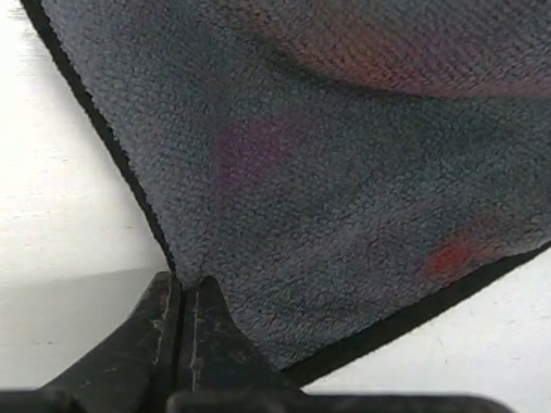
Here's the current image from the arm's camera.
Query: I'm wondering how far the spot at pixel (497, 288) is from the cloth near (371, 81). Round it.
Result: Approx. 3 inches.
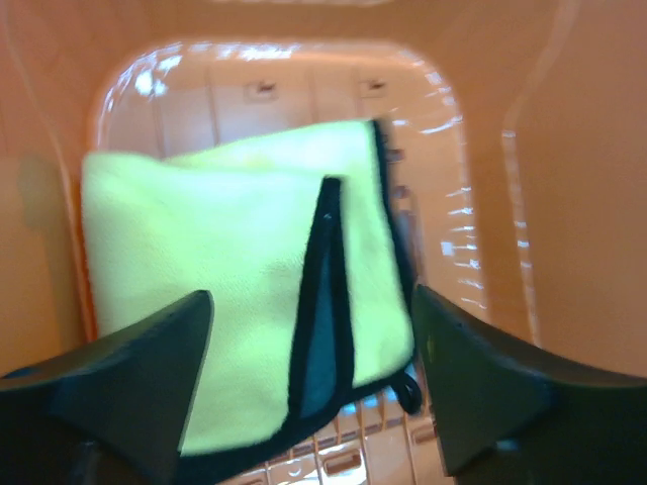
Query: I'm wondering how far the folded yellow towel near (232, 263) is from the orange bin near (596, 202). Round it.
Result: Approx. 7 inches.
